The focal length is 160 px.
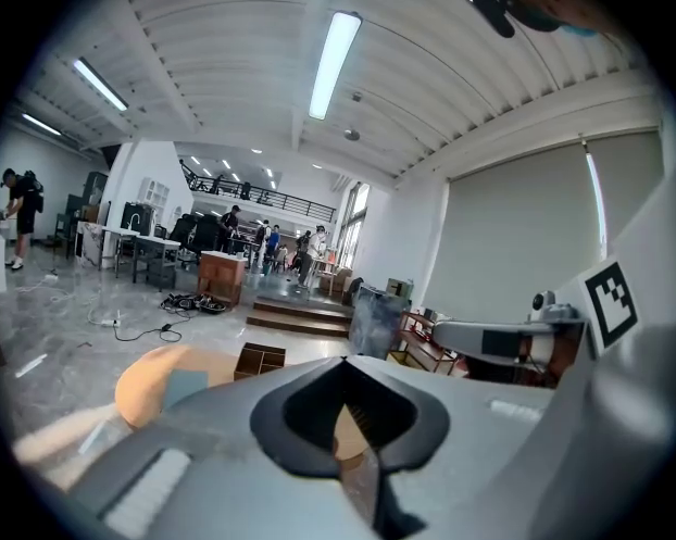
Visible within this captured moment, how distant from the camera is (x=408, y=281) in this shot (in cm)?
201.1

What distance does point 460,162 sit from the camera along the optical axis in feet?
5.099

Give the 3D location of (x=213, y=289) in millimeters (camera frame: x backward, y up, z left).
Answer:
(-2111, -286, 1868)

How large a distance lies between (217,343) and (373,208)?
371.5cm

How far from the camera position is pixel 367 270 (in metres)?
3.252

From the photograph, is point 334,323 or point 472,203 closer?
point 472,203

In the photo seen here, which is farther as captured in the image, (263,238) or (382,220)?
(263,238)

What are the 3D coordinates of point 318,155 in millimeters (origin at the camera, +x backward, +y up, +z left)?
(-2361, 1864, 310)

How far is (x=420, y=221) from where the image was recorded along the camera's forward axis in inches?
82.31

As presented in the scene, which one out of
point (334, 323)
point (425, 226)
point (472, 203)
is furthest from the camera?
point (334, 323)

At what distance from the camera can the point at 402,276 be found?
2.219 m

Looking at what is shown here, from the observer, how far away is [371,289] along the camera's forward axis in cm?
196.6

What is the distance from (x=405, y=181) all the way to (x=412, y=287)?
1837mm

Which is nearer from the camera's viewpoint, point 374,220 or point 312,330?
point 312,330

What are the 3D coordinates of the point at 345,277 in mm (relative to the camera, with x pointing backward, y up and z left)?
(-3860, -182, -168)

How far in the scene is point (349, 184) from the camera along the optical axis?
451.1 cm

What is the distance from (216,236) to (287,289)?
1.816m

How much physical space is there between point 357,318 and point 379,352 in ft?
1.678

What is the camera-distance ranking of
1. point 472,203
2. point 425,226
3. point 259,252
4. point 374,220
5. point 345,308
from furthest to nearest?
point 259,252 > point 374,220 > point 345,308 > point 425,226 > point 472,203

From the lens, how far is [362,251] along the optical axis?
12.073 feet

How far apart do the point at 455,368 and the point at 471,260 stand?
107.0 centimetres

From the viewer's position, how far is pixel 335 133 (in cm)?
197.2

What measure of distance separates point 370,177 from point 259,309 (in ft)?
9.159
